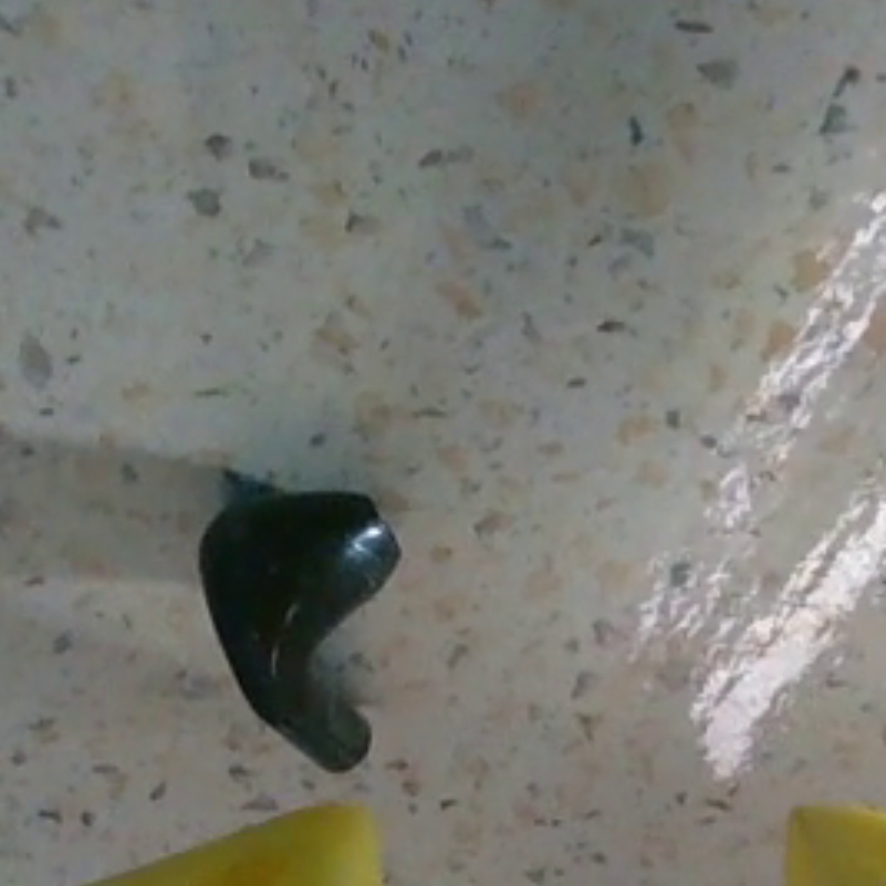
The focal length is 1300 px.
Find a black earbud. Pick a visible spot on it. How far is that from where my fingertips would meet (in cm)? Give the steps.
Where the fingertips would meet: pixel (581, 871), depth ≈ 9.3 cm
Black earbud: pixel (296, 612), depth ≈ 11.0 cm
Ahead = object depth - fingertip depth = 11.0 - 9.3 = 1.7 cm
Right of the fingertips ≈ -2.4 cm
Down from the fingertips ≈ -1.6 cm
Straight-line distance = √(ahead² + right² + down²) = √(1.7² + (-2.4)² + (-1.6)²) = 3.3 cm
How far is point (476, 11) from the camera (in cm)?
9.3
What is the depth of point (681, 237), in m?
0.103
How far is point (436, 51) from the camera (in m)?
0.094
